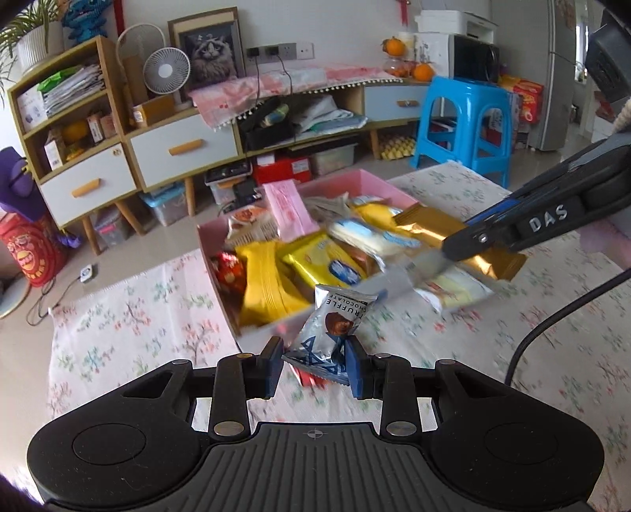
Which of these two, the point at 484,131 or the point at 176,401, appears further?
the point at 484,131

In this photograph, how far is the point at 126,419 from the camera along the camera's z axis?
2.16 inches

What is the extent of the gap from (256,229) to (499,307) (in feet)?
0.920

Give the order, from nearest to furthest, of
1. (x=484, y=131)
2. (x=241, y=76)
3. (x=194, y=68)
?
(x=194, y=68) < (x=241, y=76) < (x=484, y=131)

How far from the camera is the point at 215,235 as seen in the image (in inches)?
14.03

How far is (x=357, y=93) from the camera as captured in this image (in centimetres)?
105.7

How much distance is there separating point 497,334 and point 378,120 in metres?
1.168

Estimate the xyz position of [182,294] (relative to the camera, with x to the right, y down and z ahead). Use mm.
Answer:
(-158, 26, 323)

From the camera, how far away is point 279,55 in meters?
1.024

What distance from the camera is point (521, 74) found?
1.246m

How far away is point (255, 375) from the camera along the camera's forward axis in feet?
0.322

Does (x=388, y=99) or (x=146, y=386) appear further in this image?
(x=388, y=99)

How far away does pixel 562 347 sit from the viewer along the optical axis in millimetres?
214

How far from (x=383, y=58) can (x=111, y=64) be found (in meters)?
1.245

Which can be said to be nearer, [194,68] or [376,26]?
[194,68]

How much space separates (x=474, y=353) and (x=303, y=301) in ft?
0.531

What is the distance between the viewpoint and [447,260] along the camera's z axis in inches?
11.64

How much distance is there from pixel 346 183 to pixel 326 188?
3.3cm

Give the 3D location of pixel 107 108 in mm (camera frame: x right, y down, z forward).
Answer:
(-794, -625, 779)

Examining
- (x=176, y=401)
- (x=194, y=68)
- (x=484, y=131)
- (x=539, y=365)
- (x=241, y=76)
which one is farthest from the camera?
(x=484, y=131)

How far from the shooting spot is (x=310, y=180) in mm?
1212

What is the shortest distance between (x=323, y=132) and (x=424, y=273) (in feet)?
3.118

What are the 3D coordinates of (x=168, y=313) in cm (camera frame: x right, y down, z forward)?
(-16.7, 4.7, 30.2)
